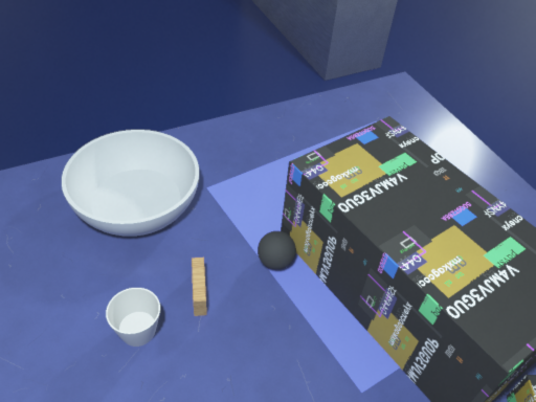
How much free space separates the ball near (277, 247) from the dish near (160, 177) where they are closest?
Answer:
Around 0.087 meters.
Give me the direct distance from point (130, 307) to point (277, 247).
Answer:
Around 0.151 meters.
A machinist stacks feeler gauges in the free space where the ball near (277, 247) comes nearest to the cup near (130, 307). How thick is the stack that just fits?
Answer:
Around 0.113 meters.
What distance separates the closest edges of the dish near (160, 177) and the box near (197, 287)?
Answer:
Around 0.051 meters.
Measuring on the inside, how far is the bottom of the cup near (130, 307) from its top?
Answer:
Around 0.030 meters.
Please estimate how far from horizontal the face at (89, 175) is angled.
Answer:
Around 59 degrees.
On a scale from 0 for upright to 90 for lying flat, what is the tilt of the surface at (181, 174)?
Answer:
Around 32 degrees.
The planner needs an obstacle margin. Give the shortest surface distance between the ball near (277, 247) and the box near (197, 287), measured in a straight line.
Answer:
Around 0.055 meters.
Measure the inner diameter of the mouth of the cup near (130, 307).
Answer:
Around 0.044 meters.
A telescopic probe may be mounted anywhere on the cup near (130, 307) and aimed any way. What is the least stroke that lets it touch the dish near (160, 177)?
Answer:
Around 0.072 meters.
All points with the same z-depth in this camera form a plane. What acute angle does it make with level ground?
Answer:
Around 43 degrees.
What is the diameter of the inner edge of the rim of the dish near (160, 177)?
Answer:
Around 0.137 meters.
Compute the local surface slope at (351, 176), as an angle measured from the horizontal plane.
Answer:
Around 0 degrees.
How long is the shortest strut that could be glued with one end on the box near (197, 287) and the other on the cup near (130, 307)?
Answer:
Around 0.031 meters.
